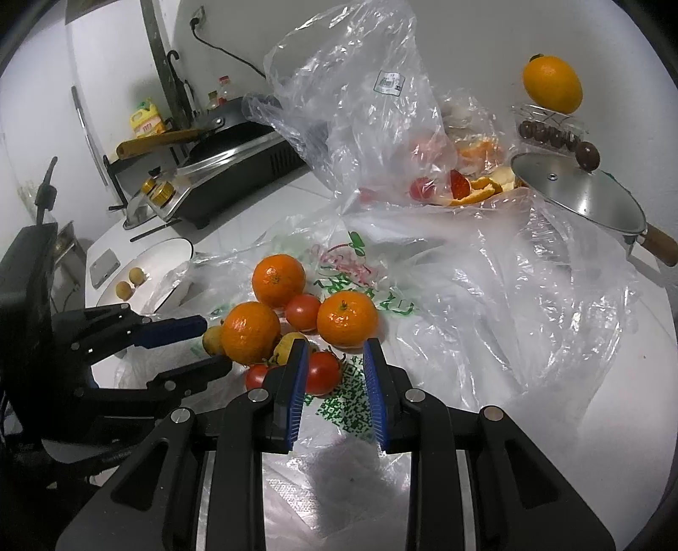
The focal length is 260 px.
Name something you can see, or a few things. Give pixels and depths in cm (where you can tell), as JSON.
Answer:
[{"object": "steel pot lid", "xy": [581, 195]}, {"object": "orange", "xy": [346, 316], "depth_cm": 15.9}, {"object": "tomato", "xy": [323, 372], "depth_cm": 14.4}]

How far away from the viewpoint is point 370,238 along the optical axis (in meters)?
0.193

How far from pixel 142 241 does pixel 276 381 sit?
526mm

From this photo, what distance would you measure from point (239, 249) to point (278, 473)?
0.253 meters

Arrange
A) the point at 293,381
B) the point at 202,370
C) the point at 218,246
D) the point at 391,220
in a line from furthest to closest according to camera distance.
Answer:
the point at 218,246 > the point at 391,220 > the point at 202,370 > the point at 293,381

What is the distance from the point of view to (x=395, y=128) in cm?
24.6

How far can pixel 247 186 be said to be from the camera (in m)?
0.407

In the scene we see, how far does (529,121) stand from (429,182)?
0.240 m

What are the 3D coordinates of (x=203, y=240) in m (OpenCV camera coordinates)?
(-0.195, -0.054, 0.348)

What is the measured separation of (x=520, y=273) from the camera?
0.104 metres

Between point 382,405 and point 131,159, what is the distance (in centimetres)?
121.2

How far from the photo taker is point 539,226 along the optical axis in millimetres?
104

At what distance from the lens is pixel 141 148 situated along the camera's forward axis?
0.295m

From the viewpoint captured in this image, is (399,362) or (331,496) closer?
(331,496)

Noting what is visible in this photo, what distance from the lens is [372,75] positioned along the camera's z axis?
23.0 centimetres

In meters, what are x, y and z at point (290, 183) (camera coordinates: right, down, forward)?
(-0.078, -0.163, 0.429)

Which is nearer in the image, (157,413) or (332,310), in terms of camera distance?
(157,413)

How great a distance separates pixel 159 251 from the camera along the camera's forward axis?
1.013 feet
